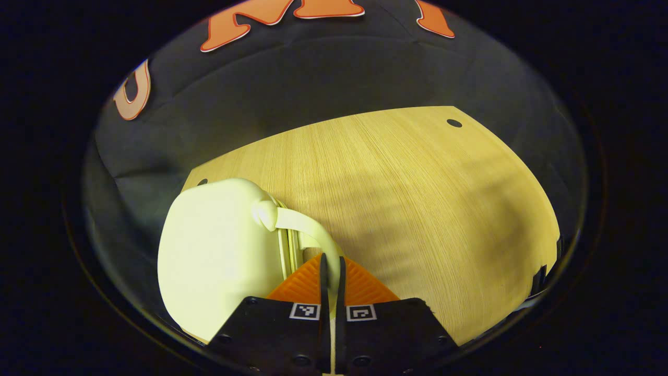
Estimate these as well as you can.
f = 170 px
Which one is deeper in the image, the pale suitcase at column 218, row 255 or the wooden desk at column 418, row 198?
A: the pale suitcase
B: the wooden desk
B: the wooden desk
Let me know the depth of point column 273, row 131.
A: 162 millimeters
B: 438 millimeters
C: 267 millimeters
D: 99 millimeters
B: 438 millimeters
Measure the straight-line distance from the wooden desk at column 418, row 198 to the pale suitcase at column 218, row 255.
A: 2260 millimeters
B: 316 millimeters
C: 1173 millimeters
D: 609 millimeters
B: 316 millimeters
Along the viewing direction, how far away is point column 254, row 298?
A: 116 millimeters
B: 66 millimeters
B: 66 millimeters
